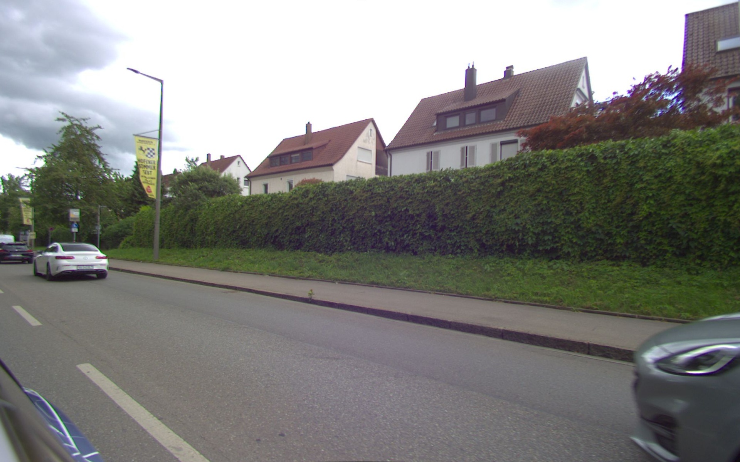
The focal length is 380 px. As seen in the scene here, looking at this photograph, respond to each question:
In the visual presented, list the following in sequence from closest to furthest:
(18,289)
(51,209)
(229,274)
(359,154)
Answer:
(18,289), (229,274), (359,154), (51,209)

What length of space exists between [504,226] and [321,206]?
7935mm

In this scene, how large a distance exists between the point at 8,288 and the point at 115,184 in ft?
142

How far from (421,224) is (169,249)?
67.9ft

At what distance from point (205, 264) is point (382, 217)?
1015 centimetres

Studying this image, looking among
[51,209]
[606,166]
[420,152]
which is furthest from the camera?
[51,209]

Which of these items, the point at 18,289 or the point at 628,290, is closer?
the point at 628,290

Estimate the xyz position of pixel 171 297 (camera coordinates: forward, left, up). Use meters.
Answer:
(10.47, 5.24, -1.79)

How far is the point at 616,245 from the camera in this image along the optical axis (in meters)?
9.20

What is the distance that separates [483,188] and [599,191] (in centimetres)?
303

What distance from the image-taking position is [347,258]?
14.4m

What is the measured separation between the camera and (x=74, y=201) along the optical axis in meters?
40.0

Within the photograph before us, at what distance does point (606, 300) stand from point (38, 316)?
11.2 m

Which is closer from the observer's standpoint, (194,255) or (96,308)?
(96,308)

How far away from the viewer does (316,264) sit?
1460 cm

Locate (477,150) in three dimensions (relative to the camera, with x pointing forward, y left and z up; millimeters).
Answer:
(23436, -6897, 4705)

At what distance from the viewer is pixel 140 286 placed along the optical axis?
13068 mm

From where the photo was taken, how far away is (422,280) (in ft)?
35.4

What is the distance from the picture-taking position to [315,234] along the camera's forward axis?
16762mm

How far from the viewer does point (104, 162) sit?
44.0 m

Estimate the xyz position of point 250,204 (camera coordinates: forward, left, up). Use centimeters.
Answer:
(2038, 602, 132)

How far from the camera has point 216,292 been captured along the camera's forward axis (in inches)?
452

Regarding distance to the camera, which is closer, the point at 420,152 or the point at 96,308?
the point at 96,308
